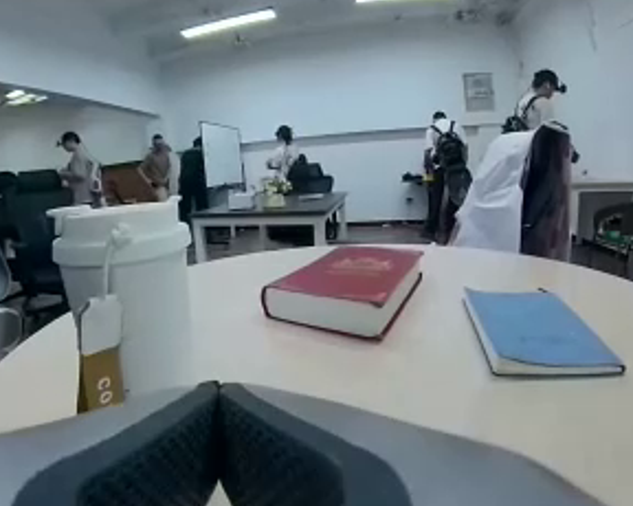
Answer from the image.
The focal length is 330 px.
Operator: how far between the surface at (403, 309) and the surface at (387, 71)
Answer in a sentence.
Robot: That's roughly 5.14 m.
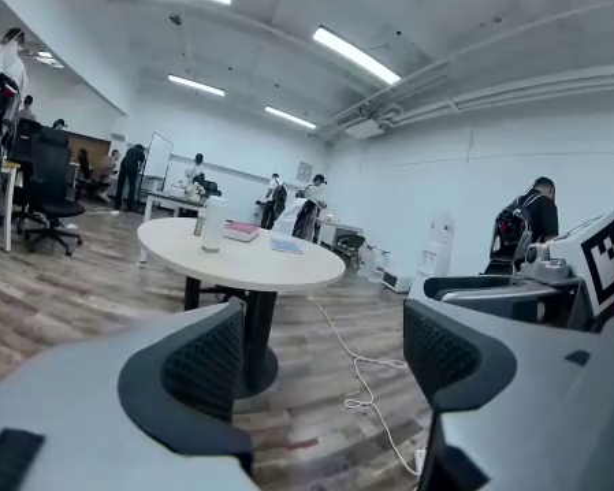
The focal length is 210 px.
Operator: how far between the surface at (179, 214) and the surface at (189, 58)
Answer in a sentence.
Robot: That's roughly 3.25 m.
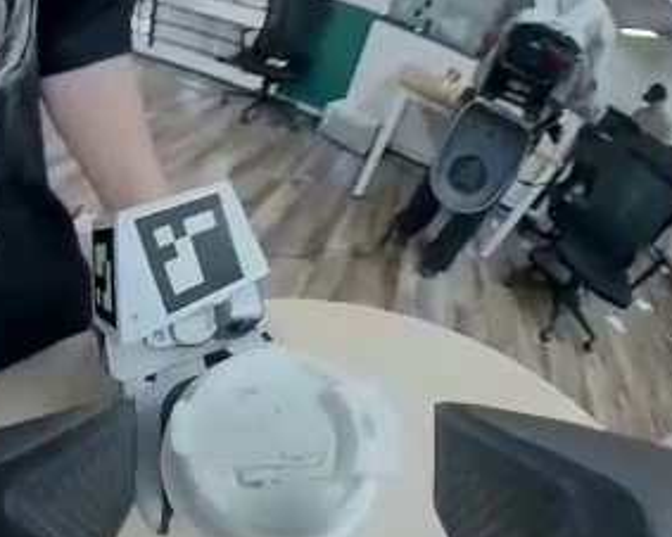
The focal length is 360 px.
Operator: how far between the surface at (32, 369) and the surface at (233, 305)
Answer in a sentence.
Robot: That's roughly 0.24 m.
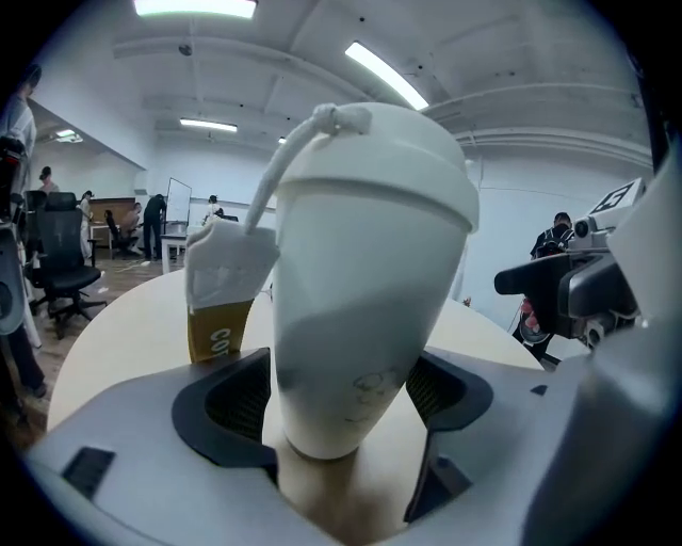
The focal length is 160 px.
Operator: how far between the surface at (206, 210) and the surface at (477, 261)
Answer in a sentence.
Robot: That's roughly 6.19 m.
